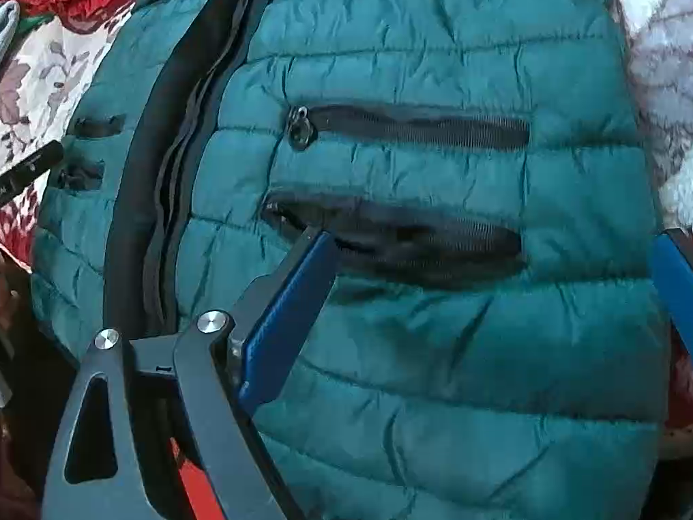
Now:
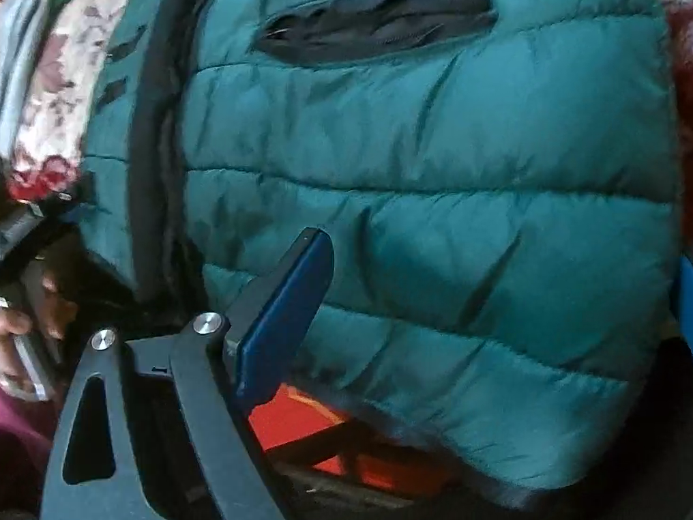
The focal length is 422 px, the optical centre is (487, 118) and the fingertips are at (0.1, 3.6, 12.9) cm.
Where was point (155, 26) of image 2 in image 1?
[136, 136]
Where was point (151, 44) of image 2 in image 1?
[132, 156]
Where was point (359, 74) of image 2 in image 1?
[389, 291]
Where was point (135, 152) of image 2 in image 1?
[113, 272]
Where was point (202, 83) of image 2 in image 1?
[198, 235]
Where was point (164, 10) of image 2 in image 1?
[147, 123]
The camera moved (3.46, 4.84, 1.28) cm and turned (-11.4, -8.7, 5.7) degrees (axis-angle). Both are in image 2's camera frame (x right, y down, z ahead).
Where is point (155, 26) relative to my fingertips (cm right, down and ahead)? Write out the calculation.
Same point in image 1: (136, 136)
Lens distortion: too large to triangulate
Depth by eye ≈ 19.9 cm
Right of the camera ≈ -20.9 cm
Down from the camera ≈ -5.7 cm
From the fingertips = (right, down, depth) - fingertips = (-20.9, -5.7, 19.9) - (0.1, 3.6, 12.9) = (-21.0, -9.3, 7.0) cm
Between the fingers? no
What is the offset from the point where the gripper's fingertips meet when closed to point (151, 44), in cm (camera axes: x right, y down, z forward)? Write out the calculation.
Same point in image 1: (132, 156)
Lens distortion: too large to triangulate
Depth by eye ≈ 19.6 cm
Right of the camera ≈ -20.7 cm
Down from the camera ≈ -4.6 cm
From the fingertips = (right, down, depth) - fingertips = (-20.7, -4.6, 19.6) - (0.1, 3.6, 12.9) = (-20.8, -8.2, 6.7) cm
Between the fingers? no
